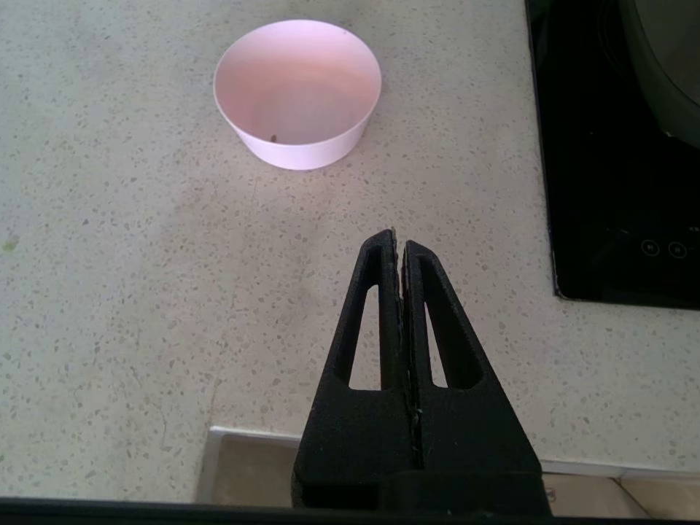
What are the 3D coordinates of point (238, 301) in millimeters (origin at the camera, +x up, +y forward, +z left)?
(-24, 295, 70)

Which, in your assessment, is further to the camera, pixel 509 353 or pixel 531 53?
pixel 531 53

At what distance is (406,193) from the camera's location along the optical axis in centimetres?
33.1

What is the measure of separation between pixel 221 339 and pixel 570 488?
0.710ft

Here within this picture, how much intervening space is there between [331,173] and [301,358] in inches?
5.28

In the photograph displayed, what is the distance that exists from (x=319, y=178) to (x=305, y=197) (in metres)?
0.019

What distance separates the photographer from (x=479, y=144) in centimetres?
34.9

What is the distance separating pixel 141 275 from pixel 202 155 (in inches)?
3.90

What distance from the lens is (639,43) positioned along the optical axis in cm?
36.1

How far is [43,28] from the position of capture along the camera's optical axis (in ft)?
1.348

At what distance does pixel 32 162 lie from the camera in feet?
1.127

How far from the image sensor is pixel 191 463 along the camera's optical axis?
0.255 meters

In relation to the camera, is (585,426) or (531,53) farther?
(531,53)

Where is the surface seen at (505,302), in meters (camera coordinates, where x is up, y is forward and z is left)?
(-0.025, 0.295, -0.097)

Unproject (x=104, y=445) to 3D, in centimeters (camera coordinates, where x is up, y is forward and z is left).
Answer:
(-10.2, 25.9, 13.6)

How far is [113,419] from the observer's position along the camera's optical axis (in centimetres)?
26.5

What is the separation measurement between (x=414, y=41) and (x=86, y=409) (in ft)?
1.177

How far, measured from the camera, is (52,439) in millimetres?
261

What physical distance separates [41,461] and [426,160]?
0.302 m

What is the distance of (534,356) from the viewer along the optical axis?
0.280m
